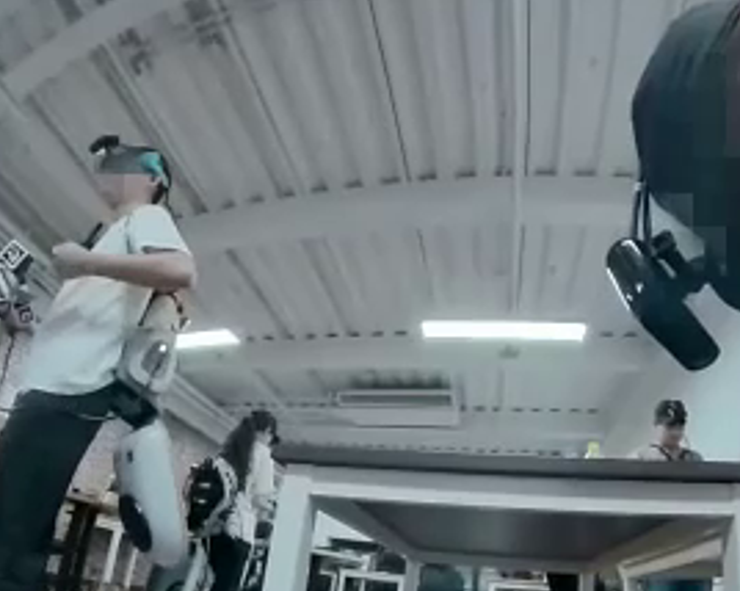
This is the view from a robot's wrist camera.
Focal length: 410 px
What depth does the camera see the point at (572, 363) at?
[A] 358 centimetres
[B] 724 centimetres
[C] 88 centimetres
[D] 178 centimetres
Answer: [A]
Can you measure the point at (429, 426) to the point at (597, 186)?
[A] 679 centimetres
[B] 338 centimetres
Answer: [B]
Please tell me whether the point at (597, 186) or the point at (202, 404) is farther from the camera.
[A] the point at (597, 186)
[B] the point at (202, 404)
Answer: [B]
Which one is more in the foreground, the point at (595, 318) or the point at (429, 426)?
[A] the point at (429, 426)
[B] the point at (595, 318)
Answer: [B]
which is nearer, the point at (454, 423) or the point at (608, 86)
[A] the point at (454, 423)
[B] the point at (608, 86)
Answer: [B]
